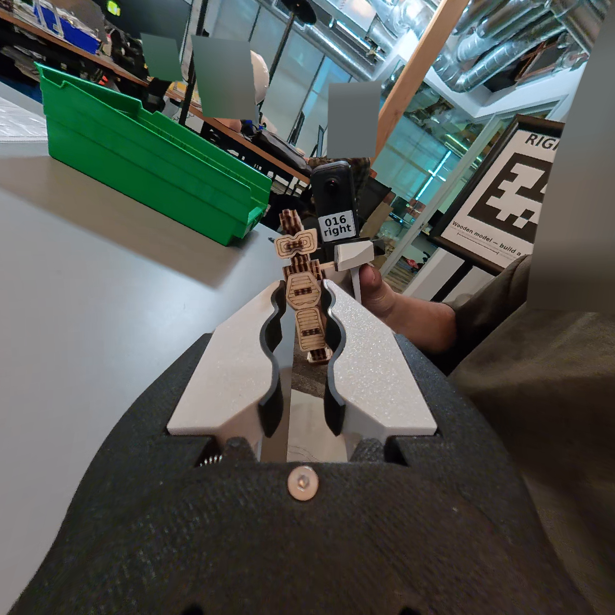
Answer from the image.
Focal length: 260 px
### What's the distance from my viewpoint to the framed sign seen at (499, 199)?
588 millimetres

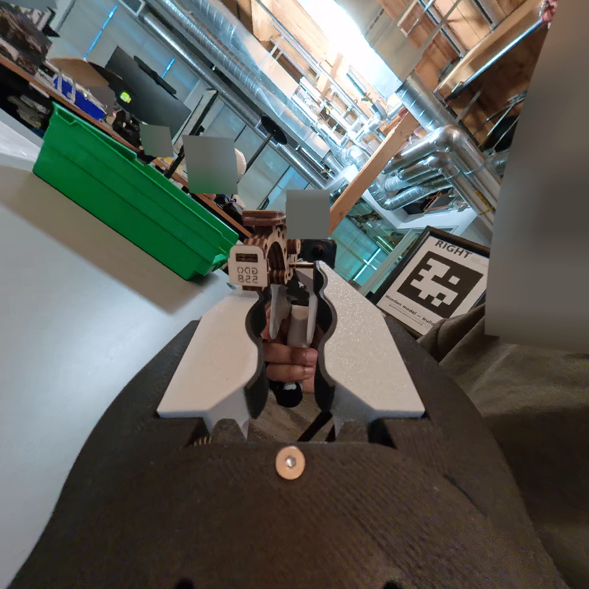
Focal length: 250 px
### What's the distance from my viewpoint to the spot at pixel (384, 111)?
2570 millimetres

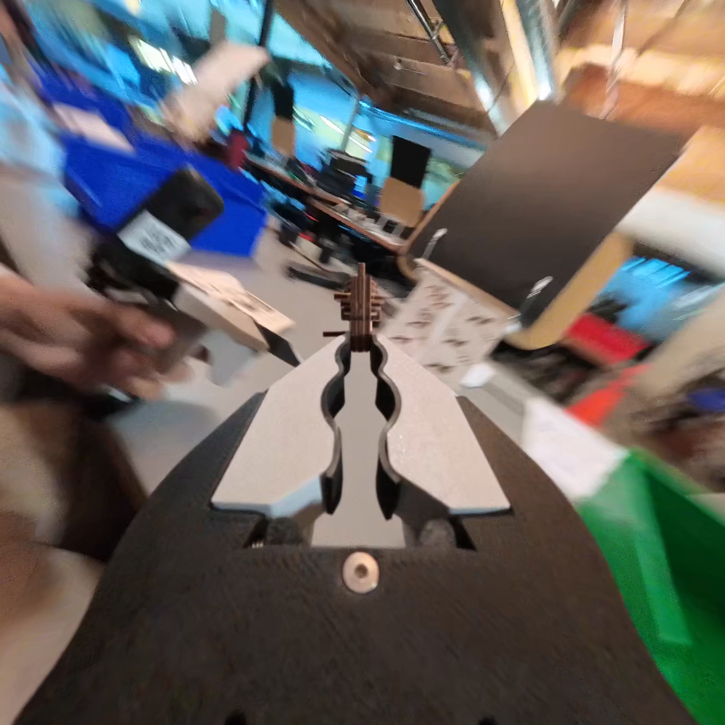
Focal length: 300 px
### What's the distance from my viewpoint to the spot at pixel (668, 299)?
4421 millimetres

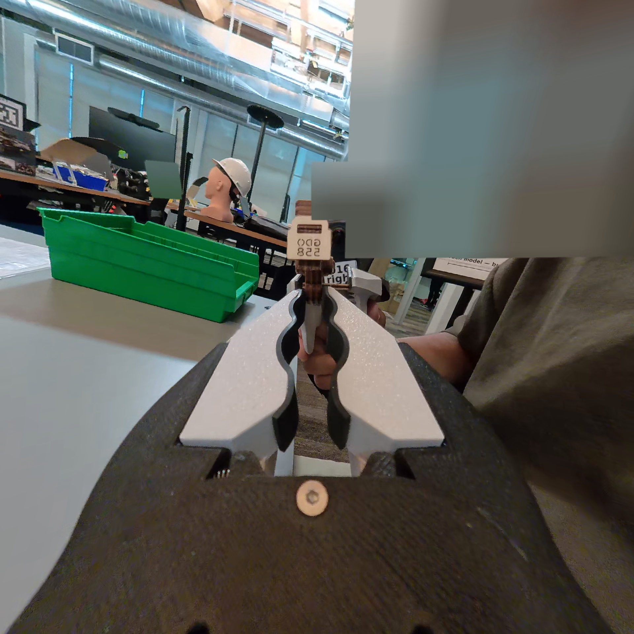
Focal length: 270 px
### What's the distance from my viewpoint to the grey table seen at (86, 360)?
266 millimetres

